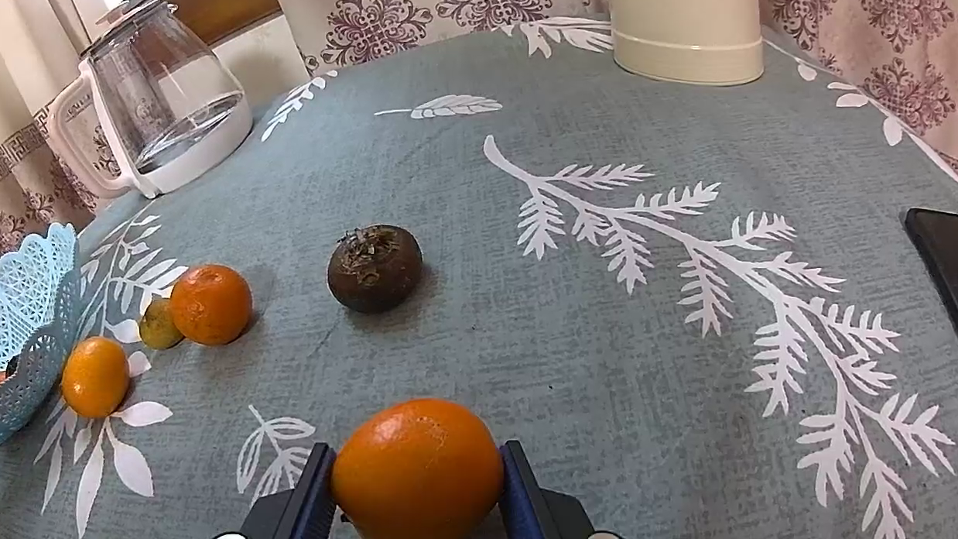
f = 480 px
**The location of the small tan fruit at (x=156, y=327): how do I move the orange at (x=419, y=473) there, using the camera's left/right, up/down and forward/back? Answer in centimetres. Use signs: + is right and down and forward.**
-13.5, -3.4, +12.1

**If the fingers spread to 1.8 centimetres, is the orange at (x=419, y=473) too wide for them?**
yes

